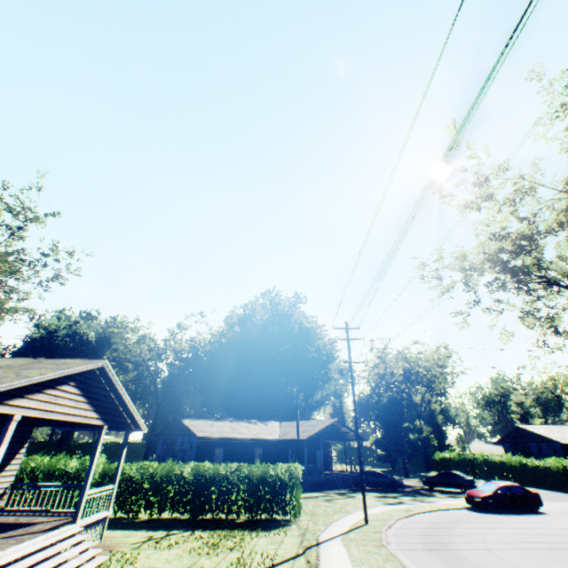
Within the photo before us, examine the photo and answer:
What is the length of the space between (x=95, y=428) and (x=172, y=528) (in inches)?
258

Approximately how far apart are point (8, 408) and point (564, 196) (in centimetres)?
2315

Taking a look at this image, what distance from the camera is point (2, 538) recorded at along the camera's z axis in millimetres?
9445

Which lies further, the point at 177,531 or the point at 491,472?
the point at 491,472

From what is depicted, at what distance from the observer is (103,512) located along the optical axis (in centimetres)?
1273

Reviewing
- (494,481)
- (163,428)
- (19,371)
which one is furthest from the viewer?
(163,428)

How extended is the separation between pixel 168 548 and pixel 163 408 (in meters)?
63.5

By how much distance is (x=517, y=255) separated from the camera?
16.1 m

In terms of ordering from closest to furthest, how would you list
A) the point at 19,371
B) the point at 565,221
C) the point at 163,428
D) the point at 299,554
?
the point at 19,371
the point at 299,554
the point at 565,221
the point at 163,428

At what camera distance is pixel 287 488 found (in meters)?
16.8

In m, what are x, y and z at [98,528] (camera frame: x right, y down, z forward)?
(-8.13, 10.69, 12.42)

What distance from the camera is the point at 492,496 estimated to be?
19906 millimetres

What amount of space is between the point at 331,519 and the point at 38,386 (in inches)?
649

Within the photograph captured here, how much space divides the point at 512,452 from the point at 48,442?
82590mm

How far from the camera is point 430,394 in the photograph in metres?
57.4

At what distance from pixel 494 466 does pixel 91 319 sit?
71937 millimetres

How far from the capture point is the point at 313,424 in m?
34.3

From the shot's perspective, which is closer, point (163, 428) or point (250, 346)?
point (163, 428)

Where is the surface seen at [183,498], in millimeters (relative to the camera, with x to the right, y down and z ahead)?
(-5847, 12441, 16484)

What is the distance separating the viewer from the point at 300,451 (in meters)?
35.5

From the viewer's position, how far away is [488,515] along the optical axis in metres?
18.5

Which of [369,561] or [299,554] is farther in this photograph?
[299,554]

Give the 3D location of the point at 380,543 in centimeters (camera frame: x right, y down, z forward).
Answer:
(422, 1138, 1245)
